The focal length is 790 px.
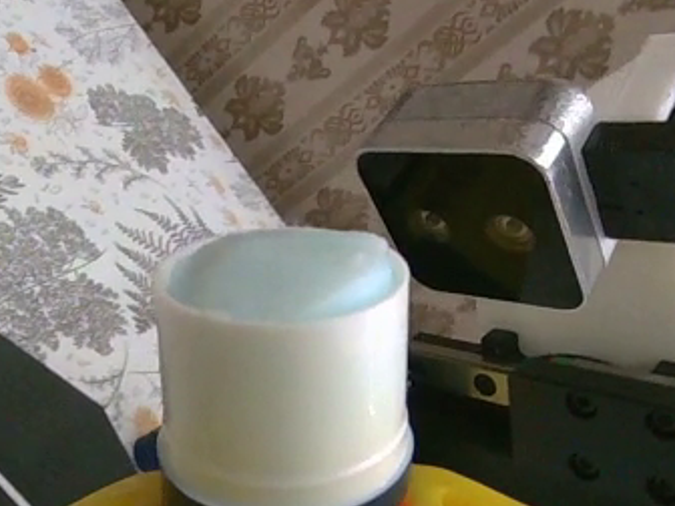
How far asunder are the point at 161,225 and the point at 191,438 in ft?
1.73

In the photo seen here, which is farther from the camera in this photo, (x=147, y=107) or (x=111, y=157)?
(x=147, y=107)

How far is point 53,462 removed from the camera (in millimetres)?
383

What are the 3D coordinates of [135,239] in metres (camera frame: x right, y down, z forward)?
(-0.144, -0.009, 0.548)

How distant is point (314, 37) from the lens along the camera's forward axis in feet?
2.47

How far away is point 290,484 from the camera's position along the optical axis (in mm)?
67

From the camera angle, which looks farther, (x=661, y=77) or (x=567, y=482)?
(x=567, y=482)

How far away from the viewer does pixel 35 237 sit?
470 mm

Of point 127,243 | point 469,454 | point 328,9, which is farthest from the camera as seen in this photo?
point 328,9

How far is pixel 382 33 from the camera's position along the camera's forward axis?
28.77 inches

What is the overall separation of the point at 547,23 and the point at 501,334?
0.56 m

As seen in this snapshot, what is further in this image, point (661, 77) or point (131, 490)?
point (661, 77)

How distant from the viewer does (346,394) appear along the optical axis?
0.219 ft

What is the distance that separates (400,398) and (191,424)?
0.02m

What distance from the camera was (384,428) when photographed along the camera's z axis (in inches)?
2.79

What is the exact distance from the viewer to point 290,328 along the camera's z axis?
0.06 meters

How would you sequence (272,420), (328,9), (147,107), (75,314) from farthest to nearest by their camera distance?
(328,9), (147,107), (75,314), (272,420)

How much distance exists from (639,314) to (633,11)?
1.849 feet

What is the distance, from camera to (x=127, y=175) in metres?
0.59

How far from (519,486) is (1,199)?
387 mm

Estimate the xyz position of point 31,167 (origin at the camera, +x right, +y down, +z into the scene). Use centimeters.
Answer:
(-20.3, -5.7, 50.2)

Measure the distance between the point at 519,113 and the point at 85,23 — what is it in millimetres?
605

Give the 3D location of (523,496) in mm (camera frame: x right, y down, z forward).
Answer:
(42, 55, 182)
